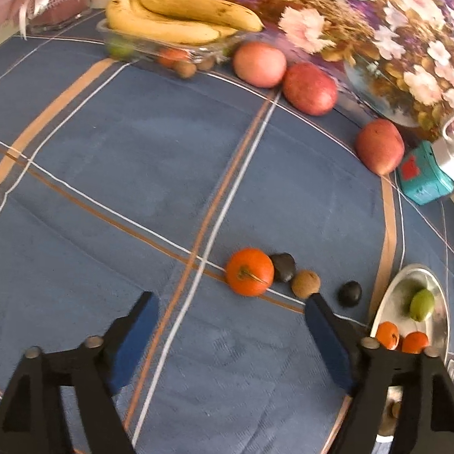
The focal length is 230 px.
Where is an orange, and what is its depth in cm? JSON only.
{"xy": [249, 270], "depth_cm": 16.5}
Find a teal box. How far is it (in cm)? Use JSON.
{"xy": [425, 182], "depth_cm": 26.8}
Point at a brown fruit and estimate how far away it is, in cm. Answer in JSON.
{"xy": [306, 282], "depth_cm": 18.7}
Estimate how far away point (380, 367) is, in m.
0.05
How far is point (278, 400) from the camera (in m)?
0.16
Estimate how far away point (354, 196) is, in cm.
25.6
